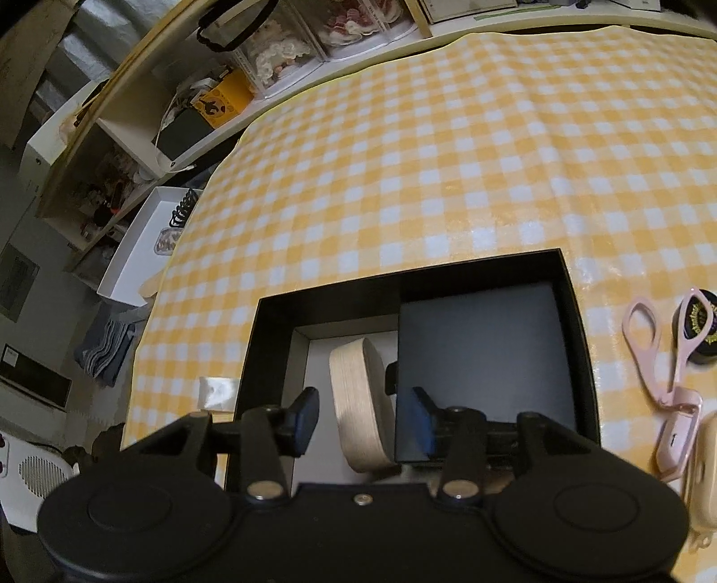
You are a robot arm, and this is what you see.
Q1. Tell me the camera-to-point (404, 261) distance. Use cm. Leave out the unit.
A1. 26.8

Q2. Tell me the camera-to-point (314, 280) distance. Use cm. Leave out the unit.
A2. 29.8

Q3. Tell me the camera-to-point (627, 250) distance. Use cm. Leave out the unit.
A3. 19.2

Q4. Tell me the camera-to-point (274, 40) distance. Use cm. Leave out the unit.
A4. 47.0

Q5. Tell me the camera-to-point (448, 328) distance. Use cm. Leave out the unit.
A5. 18.9

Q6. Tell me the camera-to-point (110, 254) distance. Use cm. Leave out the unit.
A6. 103.6

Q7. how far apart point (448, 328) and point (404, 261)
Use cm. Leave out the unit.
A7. 9.5

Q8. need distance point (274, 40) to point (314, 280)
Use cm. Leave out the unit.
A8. 54.2

